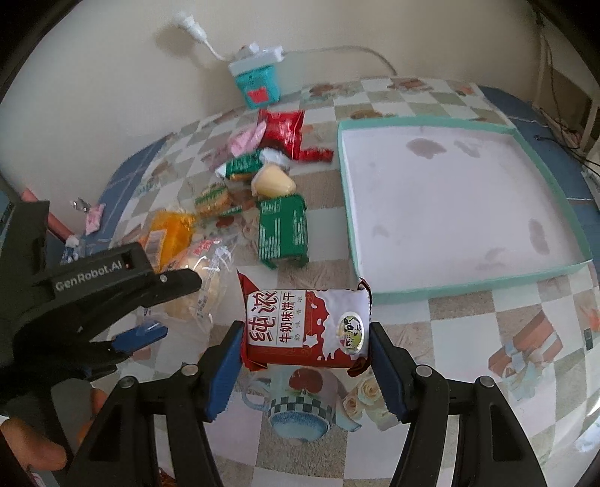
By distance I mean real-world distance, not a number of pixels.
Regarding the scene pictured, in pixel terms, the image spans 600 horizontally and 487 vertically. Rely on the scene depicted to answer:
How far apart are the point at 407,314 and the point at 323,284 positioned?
7.7 centimetres

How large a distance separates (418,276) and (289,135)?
0.754 ft

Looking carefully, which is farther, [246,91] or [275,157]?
[246,91]

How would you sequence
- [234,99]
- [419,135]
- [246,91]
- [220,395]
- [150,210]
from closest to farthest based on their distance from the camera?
1. [220,395]
2. [419,135]
3. [150,210]
4. [246,91]
5. [234,99]

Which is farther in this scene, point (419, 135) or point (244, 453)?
point (419, 135)

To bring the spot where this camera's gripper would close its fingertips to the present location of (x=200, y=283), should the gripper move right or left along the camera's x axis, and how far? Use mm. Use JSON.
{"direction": "left", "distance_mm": 74}

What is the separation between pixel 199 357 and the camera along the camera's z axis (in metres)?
0.20

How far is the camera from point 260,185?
0.24 metres

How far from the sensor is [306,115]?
34.5 centimetres

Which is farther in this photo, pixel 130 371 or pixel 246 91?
pixel 246 91

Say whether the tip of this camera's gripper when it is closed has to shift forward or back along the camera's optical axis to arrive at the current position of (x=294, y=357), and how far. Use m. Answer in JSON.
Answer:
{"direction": "back", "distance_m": 0.021}

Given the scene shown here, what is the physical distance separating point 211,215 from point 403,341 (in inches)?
9.68

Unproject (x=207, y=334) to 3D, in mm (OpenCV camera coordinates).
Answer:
(-95, 69, 206)

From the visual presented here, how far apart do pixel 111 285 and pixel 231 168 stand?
0.21 m

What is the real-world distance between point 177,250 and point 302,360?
19.6cm

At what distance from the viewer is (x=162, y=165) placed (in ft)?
1.36

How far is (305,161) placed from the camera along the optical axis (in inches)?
11.06

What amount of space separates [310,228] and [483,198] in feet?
0.66

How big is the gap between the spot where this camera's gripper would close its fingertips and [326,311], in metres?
0.02

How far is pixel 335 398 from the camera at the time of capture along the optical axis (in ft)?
0.50

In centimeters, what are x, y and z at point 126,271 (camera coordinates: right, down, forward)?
(-8.3, 0.3, 8.5)

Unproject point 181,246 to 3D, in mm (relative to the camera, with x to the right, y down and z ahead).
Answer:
(-141, -21, 239)

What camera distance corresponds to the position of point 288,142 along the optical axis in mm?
271

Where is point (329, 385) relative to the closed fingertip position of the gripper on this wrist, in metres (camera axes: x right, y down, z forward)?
(0.019, 0.057, 0.031)

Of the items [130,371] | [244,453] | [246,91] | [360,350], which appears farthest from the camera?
[246,91]

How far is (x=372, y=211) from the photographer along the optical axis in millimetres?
220

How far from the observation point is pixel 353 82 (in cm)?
38.1
